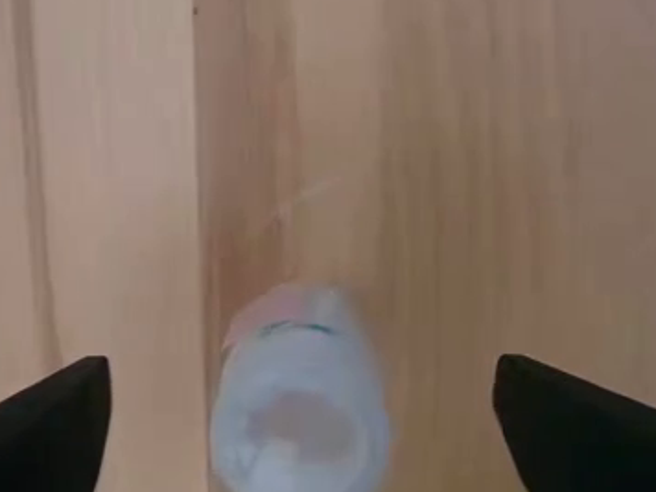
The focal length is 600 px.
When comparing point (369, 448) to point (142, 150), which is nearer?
point (369, 448)

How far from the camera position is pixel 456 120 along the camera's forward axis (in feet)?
0.494

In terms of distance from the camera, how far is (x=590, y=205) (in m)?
0.155

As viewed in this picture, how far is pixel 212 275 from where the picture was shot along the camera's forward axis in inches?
6.12

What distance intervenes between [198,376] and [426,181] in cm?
7.9

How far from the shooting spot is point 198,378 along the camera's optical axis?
0.525 feet

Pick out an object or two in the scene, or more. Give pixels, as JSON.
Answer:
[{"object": "pale clear bottle", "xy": [297, 419]}]

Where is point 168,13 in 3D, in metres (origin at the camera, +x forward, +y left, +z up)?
(0.145, 0.039, 0.057)

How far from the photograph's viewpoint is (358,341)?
0.158 metres

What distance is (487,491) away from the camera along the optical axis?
166mm

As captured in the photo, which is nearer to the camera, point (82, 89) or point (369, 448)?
point (369, 448)

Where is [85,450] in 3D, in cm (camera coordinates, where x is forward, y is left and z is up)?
(8.6, 3.7, -3.2)

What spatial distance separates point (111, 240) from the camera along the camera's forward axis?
0.154 metres

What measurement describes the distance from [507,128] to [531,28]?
2.3 cm

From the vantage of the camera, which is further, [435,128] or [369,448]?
[435,128]

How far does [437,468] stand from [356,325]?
0.047 m

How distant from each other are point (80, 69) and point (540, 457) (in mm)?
133

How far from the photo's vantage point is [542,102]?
0.150 m
